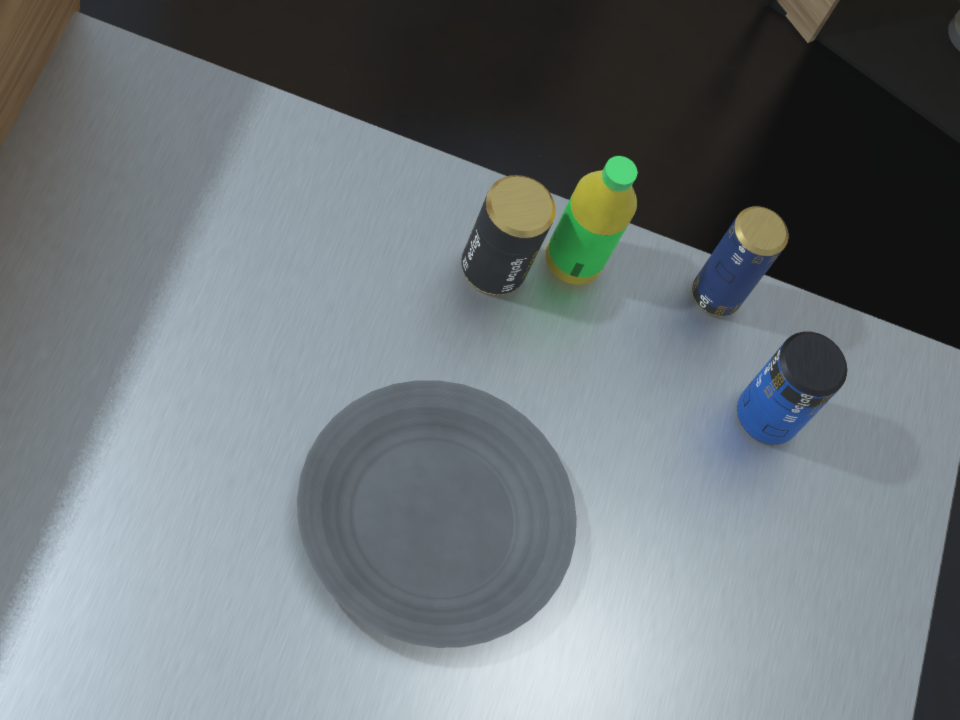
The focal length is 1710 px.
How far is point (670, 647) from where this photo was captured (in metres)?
1.542

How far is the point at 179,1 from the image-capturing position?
2.619 metres

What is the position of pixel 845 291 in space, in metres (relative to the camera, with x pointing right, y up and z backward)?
(0.567, 0.106, -2.646)

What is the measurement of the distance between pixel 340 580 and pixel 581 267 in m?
0.396

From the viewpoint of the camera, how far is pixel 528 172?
2.618 m

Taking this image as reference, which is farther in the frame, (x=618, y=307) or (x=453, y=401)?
(x=618, y=307)

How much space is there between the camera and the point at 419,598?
150.6cm

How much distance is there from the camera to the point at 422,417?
1576 mm

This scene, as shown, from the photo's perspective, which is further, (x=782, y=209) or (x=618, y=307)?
(x=782, y=209)

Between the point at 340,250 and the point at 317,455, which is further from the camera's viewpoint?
the point at 340,250

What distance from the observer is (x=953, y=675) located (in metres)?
2.402

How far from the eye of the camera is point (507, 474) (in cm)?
157.4

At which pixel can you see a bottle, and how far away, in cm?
[593, 222], 158.4 cm

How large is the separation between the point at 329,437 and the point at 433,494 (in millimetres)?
108

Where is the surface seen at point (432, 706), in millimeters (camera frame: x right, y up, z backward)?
(-41, -299, -1472)

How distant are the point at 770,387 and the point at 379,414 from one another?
0.363m

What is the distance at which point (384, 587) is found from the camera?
1.502 m

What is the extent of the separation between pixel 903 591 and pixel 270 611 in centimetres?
59.9

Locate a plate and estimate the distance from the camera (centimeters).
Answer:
[436,514], 154.5 centimeters
